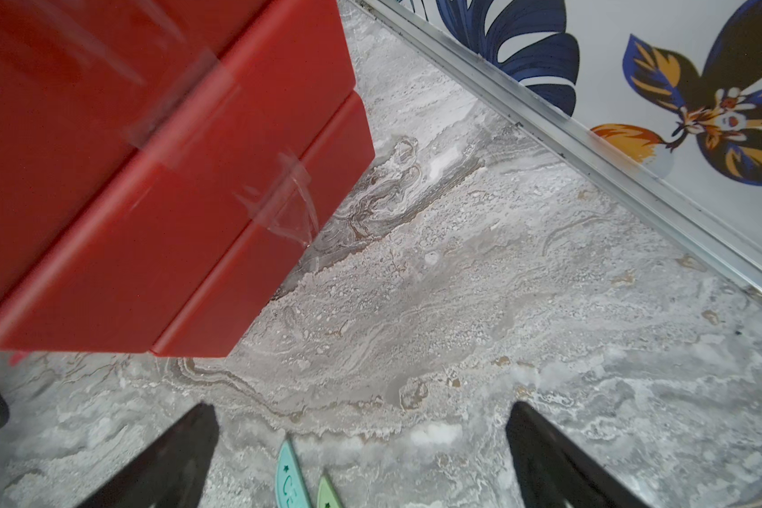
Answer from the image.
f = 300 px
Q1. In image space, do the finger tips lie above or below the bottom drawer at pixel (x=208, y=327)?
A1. below

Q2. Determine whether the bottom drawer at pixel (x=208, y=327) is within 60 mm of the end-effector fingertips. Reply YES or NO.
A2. NO

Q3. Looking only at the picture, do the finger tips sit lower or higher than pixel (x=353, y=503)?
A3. higher

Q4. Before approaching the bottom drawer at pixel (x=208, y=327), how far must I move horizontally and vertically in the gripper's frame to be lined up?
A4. 105 mm to the left, then 45 mm down

